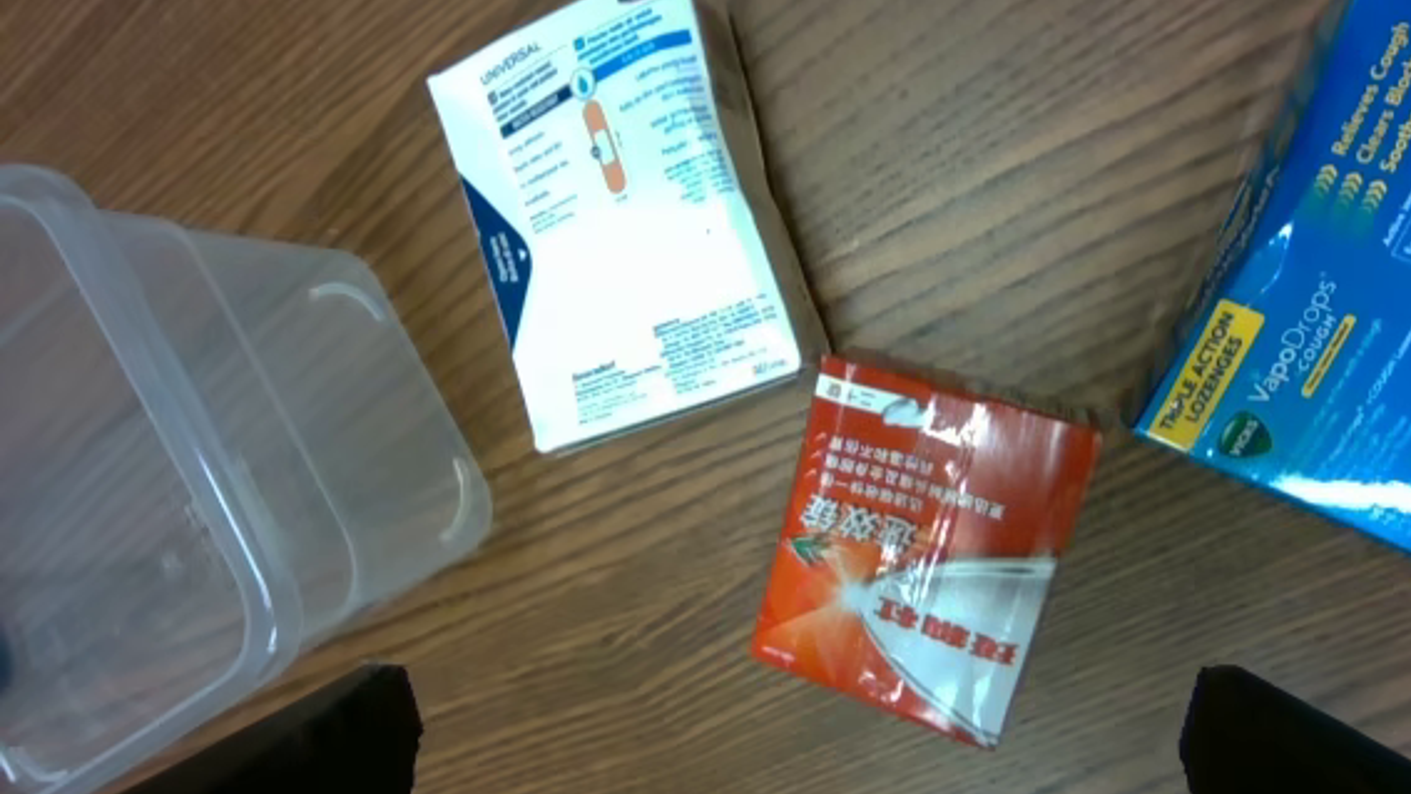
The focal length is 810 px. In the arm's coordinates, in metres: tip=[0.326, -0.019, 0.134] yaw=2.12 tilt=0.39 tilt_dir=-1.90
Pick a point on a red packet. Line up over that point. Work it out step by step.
Red packet: at (941, 476)
Where the gripper would land: (904, 494)
Offset right in the picture ≈ 0.009 m
Offset up in the picture ≈ 0.006 m
Picture right, in the arm's axes = (cos(yaw), sin(yaw)) = (cos(2.12), sin(2.12)) = (-0.522, 0.853)
Picture up, in the arm's axes = (-sin(yaw), cos(yaw)) = (-0.853, -0.522)
Move = offset right × picture right + offset up × picture up = 0.009 × (-0.522, 0.853) + 0.006 × (-0.853, -0.522) = (-0.010, 0.005) m
New position = tip + move = (0.326, -0.019) + (-0.010, 0.005) = (0.316, -0.014) m
Length of the move = √((-0.010)² + 0.005²) = 0.011 m
Lined up already (within 0.02 m)? 0.011 < 0.02, so yes
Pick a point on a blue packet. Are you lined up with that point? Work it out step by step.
Blue packet: at (1379, 379)
Where the gripper would land: (904, 494)
Offset right in the picture ≈ 0.100 m
Offset up in the picture ≈ 0.034 m
Picture right, in the arm's axes = (cos(yaw), sin(yaw)) = (cos(2.12), sin(2.12)) = (-0.522, 0.853)
Picture up, in the arm's axes = (-sin(yaw), cos(yaw)) = (-0.853, -0.522)
Move = offset right × picture right + offset up × picture up = 0.100 × (-0.522, 0.853) + 0.034 × (-0.853, -0.522) = (-0.081, 0.068) m
New position = tip + move = (0.326, -0.019) + (-0.081, 0.068) = (0.245, 0.049) m
Length of the move = √((-0.081)² + 0.068²) = 0.106 m
Lined up (within 0.02 m)? 0.106 ≥ 0.02, so no
